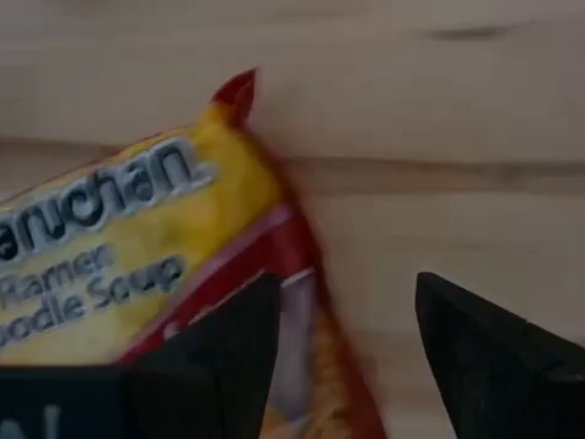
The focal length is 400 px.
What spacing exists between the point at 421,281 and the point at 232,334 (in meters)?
0.05

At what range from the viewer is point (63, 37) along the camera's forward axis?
0.13 metres

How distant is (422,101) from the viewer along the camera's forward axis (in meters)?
0.11

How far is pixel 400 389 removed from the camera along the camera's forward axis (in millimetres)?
122

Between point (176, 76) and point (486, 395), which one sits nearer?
point (486, 395)

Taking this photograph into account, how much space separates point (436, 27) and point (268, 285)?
84 mm

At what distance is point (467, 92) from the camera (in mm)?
107

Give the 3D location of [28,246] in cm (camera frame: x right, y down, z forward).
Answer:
(-7.1, 0.7, 11.0)

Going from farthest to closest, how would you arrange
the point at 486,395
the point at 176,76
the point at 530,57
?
the point at 176,76 > the point at 530,57 > the point at 486,395

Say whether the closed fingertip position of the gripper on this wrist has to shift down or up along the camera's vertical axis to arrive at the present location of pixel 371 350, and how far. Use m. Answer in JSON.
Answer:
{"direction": "down", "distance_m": 0.021}

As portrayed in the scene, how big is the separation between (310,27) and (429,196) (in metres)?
0.06

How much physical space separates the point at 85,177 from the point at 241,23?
6.2 cm

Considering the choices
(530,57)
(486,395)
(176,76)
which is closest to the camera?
(486,395)

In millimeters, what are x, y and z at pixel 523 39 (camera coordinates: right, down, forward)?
(62, -49, 103)

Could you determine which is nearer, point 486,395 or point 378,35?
point 486,395

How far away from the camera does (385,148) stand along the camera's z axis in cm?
11.4

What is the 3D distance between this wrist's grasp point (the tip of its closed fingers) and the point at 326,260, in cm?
1.7

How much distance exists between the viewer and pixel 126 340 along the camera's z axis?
0.10 meters

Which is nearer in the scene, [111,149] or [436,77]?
[436,77]

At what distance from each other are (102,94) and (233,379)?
106 millimetres

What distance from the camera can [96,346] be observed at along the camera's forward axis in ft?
0.35

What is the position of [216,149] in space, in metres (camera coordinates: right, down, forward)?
(-0.020, -0.018, 0.104)

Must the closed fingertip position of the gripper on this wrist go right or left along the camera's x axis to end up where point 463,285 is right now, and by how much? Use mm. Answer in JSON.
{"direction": "right", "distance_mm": 34}

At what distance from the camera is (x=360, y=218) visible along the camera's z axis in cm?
11.8

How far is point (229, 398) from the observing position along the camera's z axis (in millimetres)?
63

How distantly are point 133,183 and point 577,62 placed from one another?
122 mm

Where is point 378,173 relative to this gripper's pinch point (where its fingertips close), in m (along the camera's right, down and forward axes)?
(0.008, -0.034, 0.007)
